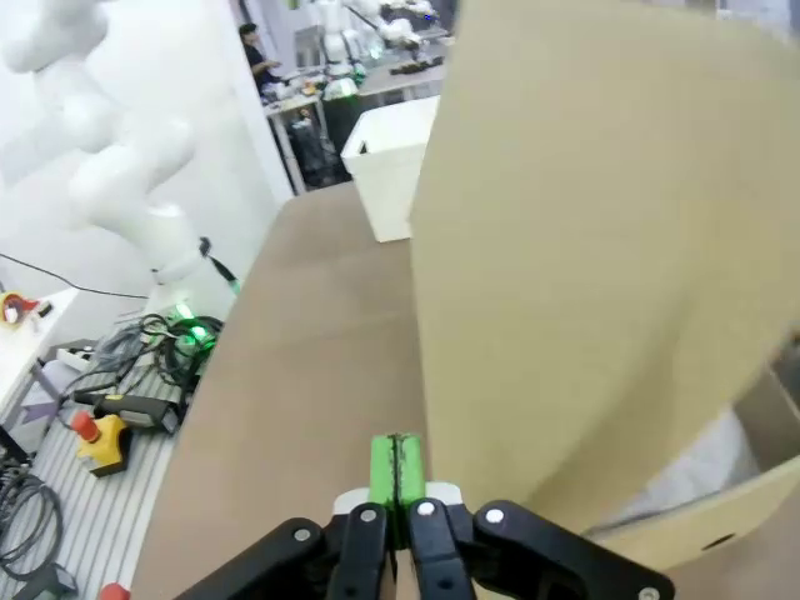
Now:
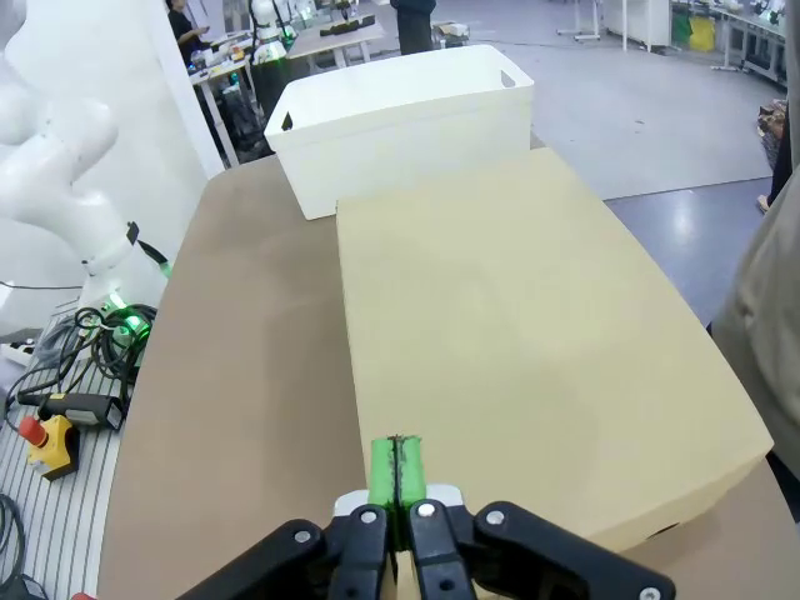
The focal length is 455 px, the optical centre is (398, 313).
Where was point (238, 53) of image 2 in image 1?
[309, 88]
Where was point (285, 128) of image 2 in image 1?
[362, 152]
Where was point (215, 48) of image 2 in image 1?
[286, 82]
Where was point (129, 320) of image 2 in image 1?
[194, 330]
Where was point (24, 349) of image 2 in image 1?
[82, 355]
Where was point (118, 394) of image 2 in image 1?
[176, 400]
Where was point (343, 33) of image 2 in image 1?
[412, 72]
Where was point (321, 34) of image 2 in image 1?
[391, 73]
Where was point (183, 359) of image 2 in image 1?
[248, 366]
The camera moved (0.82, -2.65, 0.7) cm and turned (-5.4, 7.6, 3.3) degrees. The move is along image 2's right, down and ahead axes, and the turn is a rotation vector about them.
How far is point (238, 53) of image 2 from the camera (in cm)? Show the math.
Same point in image 1: (309, 88)
Lens distortion: too large to triangulate
Depth by eye: about 265.2 cm
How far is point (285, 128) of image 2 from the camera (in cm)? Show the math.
Same point in image 1: (362, 152)
Lens distortion: too large to triangulate
Depth by eye: about 60.8 cm
